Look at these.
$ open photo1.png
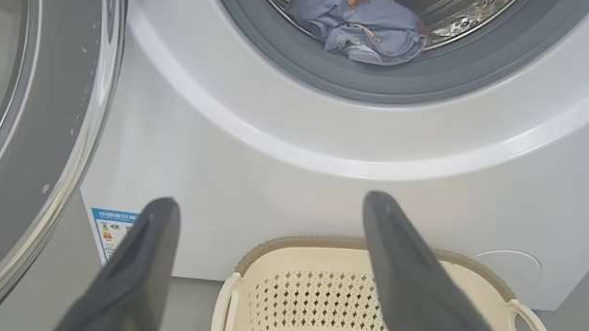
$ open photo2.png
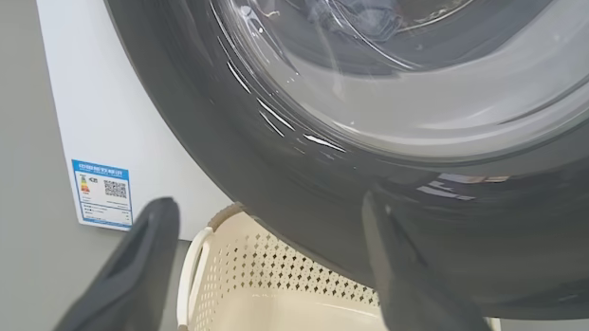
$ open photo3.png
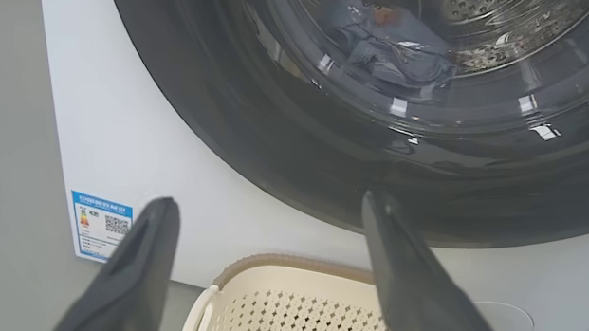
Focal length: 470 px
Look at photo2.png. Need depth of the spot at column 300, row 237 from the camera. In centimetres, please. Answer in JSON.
{"answer_cm": 36.9}
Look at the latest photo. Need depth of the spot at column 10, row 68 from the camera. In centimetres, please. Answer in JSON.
{"answer_cm": 76.2}
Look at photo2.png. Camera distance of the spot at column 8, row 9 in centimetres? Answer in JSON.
{"answer_cm": 93.7}
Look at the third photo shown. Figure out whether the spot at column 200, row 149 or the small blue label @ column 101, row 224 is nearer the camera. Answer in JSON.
{"answer": "spot at column 200, row 149"}
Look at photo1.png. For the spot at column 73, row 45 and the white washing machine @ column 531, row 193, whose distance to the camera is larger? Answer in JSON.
{"answer": "white washing machine @ column 531, row 193"}
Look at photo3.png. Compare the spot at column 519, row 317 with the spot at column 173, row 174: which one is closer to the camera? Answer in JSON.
{"answer": "spot at column 173, row 174"}
